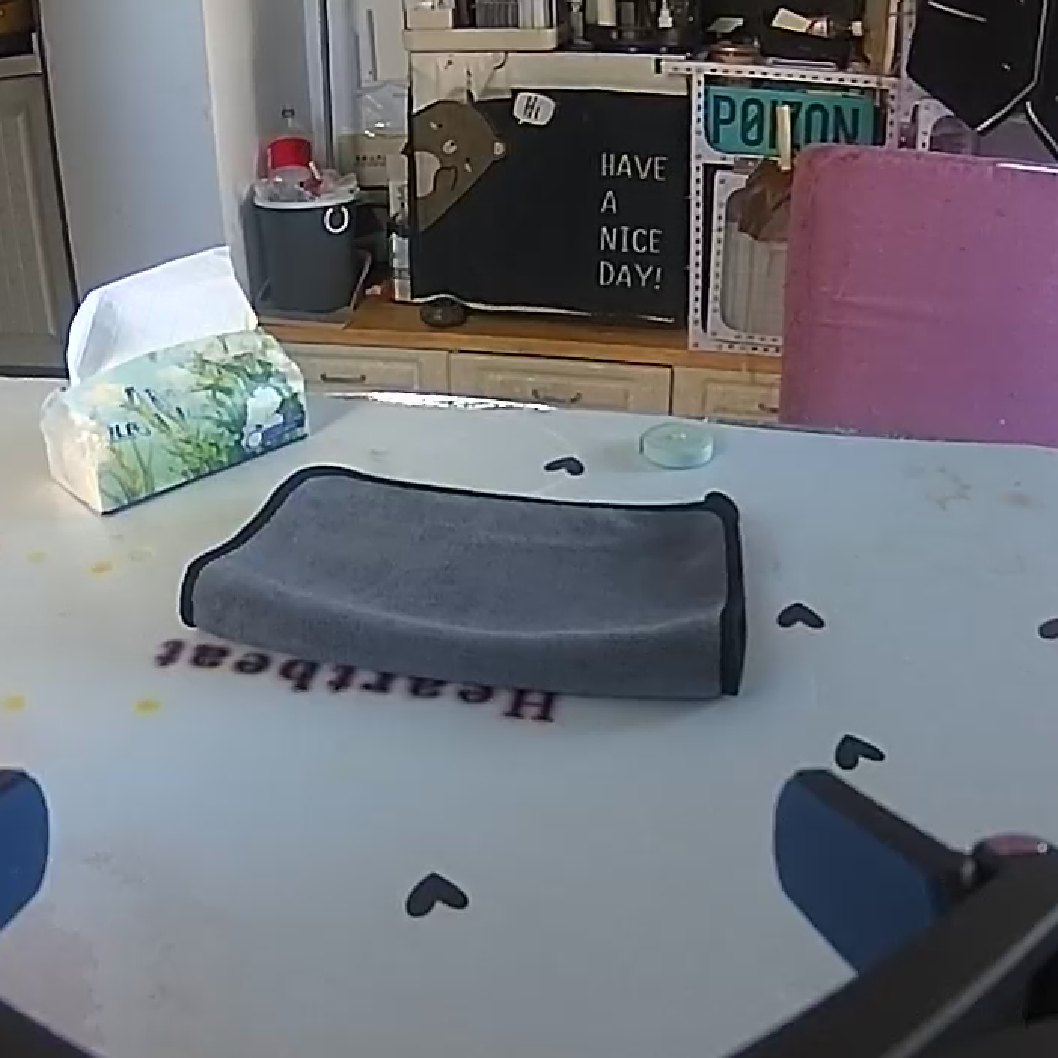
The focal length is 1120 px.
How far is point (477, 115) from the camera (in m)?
2.199
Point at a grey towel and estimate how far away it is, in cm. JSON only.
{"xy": [475, 588], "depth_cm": 62.7}
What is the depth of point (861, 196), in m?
1.706
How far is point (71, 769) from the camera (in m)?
0.489
